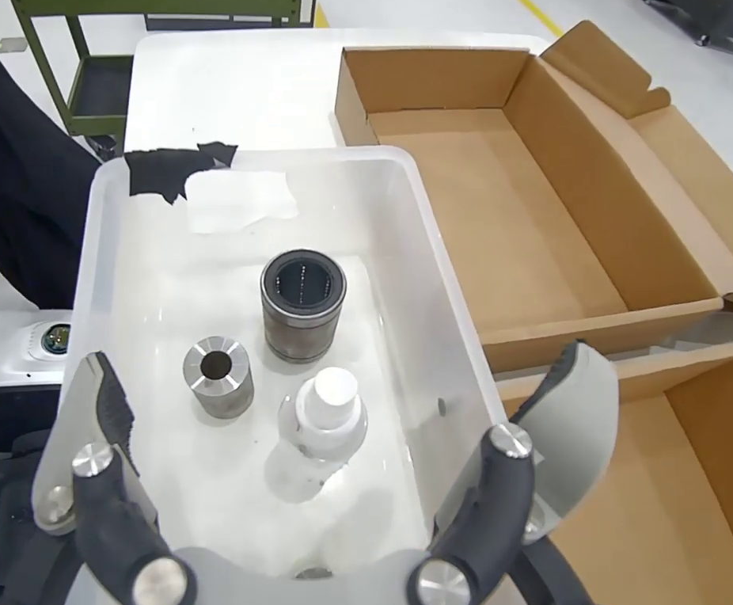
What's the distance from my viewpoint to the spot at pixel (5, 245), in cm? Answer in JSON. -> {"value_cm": 49.7}
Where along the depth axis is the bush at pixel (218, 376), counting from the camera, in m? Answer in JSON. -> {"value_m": 0.215}
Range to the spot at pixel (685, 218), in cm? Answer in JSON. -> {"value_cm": 36.8}
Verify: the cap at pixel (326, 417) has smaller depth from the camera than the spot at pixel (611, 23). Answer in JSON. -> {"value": true}
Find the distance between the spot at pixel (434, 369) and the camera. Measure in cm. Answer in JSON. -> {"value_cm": 22.2}
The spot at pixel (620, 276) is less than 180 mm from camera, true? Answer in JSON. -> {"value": false}
